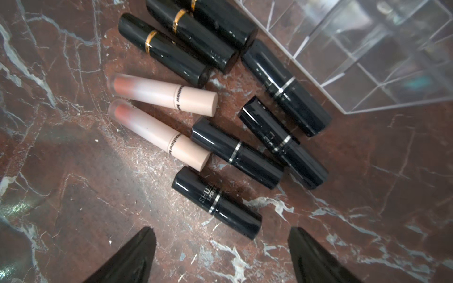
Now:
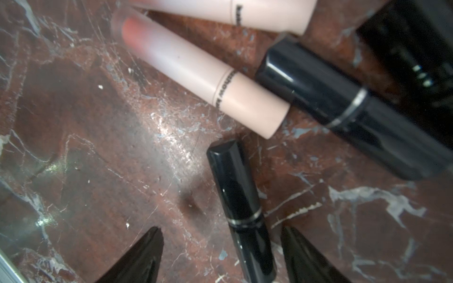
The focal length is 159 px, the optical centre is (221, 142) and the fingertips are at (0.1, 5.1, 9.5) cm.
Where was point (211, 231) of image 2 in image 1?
[173, 239]
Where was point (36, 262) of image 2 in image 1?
out of view
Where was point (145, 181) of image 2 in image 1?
[125, 205]
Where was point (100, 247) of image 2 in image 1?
[85, 265]
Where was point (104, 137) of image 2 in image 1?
[97, 174]
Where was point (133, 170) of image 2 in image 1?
[117, 197]
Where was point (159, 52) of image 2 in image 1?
[136, 124]
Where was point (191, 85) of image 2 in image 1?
[154, 142]
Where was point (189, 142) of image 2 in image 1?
[156, 175]
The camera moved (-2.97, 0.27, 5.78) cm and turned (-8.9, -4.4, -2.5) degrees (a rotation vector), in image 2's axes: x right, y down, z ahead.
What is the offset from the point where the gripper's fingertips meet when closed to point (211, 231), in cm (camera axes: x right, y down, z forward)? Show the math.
Same point in image 1: (173, 239)
Lens distortion: small, but non-square pixels can throw off triangulation
Estimated depth ≈ 10.9 cm
Right of the camera ≈ -0.7 cm
Down from the camera ≈ 5.7 cm
Offset = (right, down, depth) − fingertips = (-0.7, 5.7, 10.9) − (0.1, 5.1, 9.5) = (-0.8, 0.6, 1.4) cm
Between the fingers? maybe
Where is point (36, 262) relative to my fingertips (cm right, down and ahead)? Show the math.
Same point in image 1: out of view, so can't triangulate
Estimated depth ≈ 17.0 cm
Right of the camera ≈ -19.7 cm
Down from the camera ≈ 12.0 cm
Offset = (right, down, depth) − fingertips = (-19.7, 12.0, 17.0) − (0.1, 5.1, 9.5) = (-19.8, 6.9, 7.5) cm
Between the fingers? no
